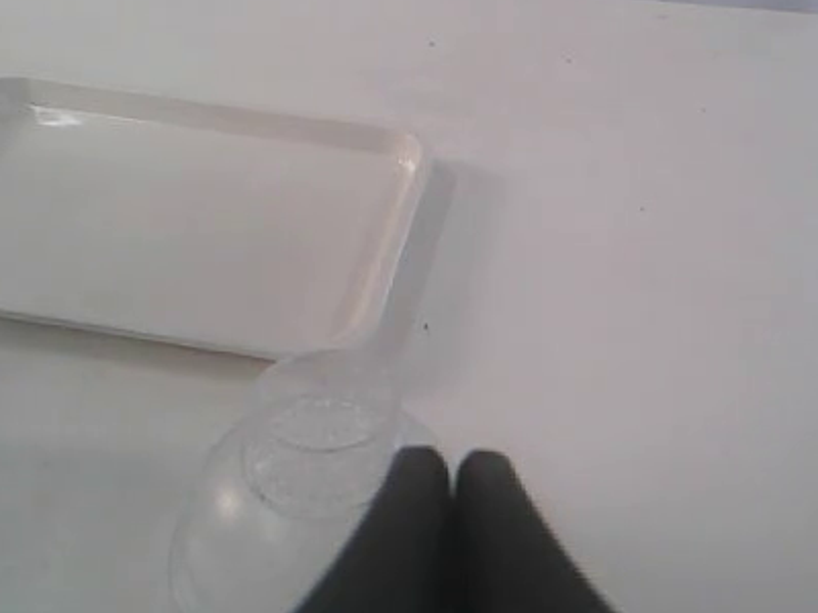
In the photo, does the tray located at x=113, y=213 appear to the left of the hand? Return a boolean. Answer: True
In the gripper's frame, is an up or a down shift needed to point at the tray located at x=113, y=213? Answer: down
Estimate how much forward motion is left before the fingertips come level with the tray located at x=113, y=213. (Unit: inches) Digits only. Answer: 13.6
